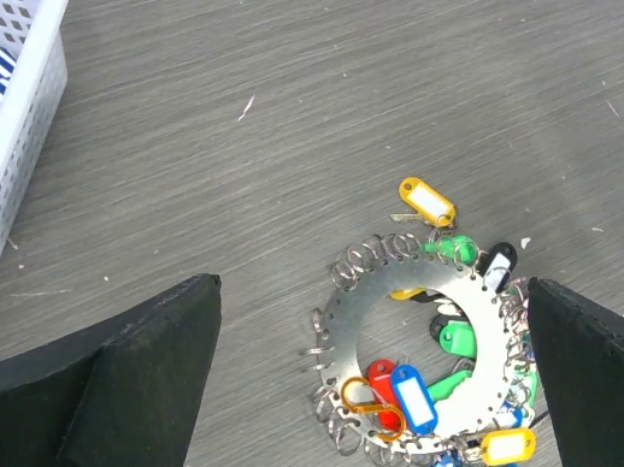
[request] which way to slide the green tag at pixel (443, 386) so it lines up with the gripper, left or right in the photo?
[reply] left
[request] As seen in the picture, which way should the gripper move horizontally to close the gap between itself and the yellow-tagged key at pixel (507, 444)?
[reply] right
